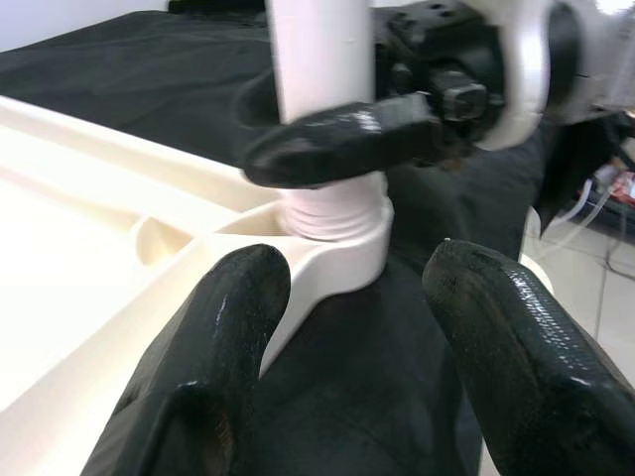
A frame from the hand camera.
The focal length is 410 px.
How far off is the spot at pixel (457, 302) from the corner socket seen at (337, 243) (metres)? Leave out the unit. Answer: 0.107
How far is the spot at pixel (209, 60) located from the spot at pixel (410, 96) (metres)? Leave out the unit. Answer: 0.391
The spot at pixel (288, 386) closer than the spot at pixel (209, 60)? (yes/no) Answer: Yes
